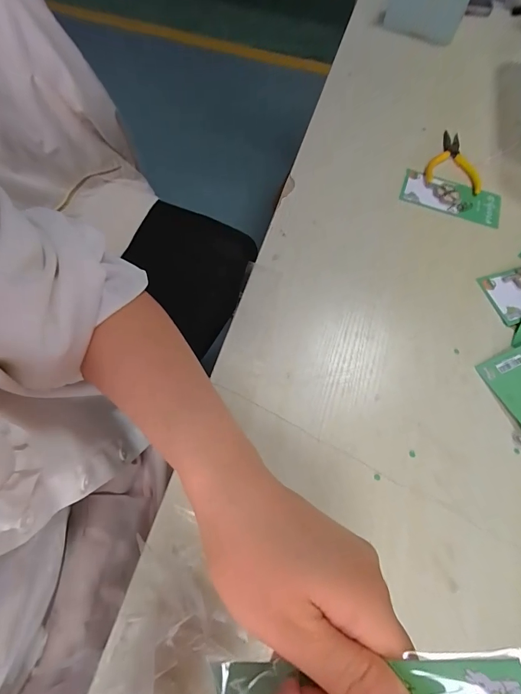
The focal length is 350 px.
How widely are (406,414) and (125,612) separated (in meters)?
0.283

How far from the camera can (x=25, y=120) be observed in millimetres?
567

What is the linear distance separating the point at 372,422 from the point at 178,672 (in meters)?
0.241

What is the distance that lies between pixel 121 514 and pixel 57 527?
0.328 ft

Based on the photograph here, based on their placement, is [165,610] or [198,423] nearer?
[198,423]

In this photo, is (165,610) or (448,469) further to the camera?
(448,469)

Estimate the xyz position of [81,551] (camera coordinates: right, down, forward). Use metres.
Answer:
(-0.161, 0.184, 0.314)

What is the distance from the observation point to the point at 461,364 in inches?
14.29

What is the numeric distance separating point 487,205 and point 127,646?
0.607 meters

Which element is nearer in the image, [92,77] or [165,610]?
[165,610]

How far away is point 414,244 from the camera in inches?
16.75

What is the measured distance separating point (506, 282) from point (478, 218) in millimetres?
105

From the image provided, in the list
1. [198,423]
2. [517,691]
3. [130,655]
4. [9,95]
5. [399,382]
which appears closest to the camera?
[517,691]

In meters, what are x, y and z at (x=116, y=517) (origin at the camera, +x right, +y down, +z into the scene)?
(-0.143, 0.169, 0.346)

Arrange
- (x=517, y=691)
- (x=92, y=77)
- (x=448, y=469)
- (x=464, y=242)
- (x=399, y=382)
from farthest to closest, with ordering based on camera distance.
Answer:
(x=92, y=77) → (x=464, y=242) → (x=399, y=382) → (x=448, y=469) → (x=517, y=691)

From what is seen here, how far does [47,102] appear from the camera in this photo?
0.571 metres

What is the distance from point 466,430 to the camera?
33.2 cm

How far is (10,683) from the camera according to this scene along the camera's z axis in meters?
0.246

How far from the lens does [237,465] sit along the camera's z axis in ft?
0.553

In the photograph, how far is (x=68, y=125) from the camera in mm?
624

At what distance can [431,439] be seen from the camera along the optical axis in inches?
12.86

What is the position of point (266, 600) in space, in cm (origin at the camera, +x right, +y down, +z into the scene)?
(0.2, 9.3, 12.9)

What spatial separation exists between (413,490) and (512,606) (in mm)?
104
